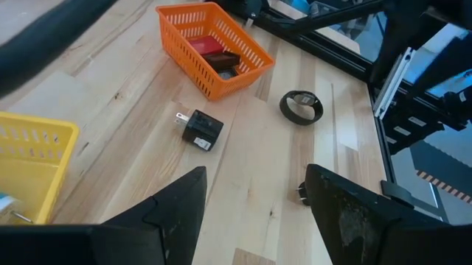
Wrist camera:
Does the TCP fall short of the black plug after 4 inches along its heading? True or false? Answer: true
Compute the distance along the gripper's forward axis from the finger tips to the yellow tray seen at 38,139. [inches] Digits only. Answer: 3.4
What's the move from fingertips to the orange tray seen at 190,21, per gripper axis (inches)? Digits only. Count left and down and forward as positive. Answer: (3.4, -3.8, 12.7)
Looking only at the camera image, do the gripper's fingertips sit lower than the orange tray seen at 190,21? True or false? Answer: true
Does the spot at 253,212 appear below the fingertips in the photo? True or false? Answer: true
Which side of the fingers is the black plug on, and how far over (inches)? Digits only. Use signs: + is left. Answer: 1.9
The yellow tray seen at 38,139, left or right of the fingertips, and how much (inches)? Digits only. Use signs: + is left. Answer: 6.9
